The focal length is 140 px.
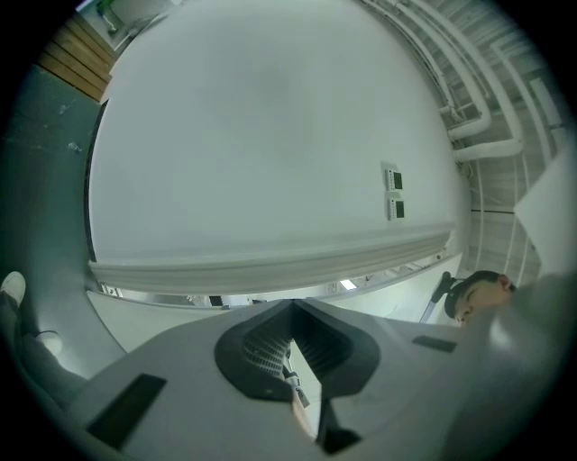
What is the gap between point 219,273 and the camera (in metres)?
0.36

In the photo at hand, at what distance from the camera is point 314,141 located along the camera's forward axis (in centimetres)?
38.3

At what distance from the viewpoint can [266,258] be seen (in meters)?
0.38

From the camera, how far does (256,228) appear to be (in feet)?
1.29

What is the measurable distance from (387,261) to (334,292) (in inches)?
8.91

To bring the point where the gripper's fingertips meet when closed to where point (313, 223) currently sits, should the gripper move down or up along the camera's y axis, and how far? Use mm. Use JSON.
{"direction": "up", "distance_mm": 79}

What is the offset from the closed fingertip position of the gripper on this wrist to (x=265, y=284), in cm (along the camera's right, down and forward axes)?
(-7.9, 9.7, 25.6)

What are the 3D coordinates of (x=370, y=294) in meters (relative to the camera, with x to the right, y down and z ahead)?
(0.248, 0.195, 0.363)

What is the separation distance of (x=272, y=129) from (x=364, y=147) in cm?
32.5

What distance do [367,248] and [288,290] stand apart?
0.953 feet

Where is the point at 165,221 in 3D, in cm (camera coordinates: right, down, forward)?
(-40.7, -3.5, 34.9)

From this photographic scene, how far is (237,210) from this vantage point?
0.38 m

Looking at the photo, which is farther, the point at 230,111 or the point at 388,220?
the point at 388,220

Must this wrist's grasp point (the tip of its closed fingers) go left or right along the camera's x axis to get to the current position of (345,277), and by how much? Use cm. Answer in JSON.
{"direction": "right", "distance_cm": 16.2}

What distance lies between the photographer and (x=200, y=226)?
0.37 meters

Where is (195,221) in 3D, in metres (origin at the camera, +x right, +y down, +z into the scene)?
(-0.291, -0.031, 0.365)

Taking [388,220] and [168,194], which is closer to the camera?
[168,194]

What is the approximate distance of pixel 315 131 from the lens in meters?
0.38

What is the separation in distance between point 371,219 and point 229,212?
18.59 inches

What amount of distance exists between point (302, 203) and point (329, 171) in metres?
0.14

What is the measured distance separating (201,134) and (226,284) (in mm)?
473

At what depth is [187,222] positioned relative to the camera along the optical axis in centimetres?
36.1

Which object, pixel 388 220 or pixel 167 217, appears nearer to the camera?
pixel 167 217

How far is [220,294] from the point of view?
0.35 meters

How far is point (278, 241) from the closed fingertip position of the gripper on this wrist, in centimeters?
30.0
